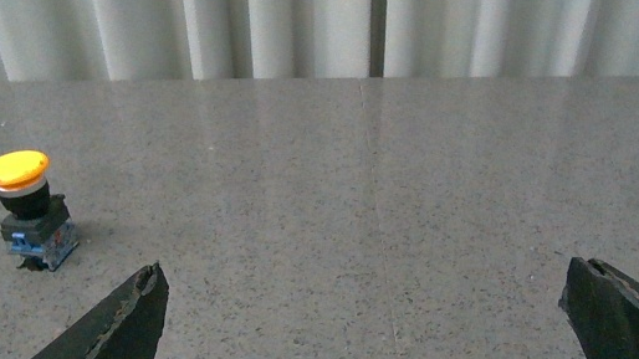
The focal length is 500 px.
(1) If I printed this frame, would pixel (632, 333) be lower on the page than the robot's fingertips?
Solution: Yes.
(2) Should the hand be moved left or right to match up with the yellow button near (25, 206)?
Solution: In this image, the yellow button near (25, 206) sits on the gripper's left.
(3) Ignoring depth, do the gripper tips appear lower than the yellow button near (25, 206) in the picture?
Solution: Yes.
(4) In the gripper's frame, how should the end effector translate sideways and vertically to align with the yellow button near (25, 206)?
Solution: To line the gripper up with the yellow button near (25, 206) in its own frame, it should move 193 mm to the left and 112 mm down.
